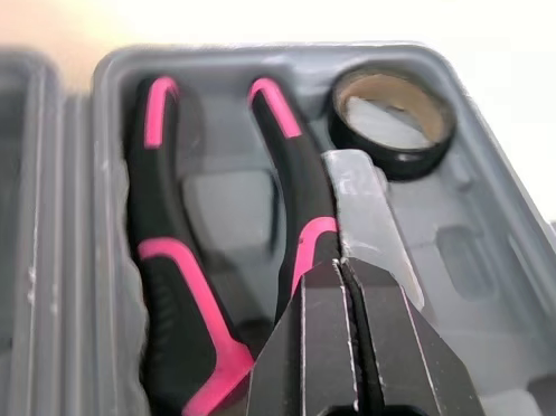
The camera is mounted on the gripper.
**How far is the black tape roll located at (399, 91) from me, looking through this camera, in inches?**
5.8 in.

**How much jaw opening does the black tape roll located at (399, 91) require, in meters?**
0.041 m.

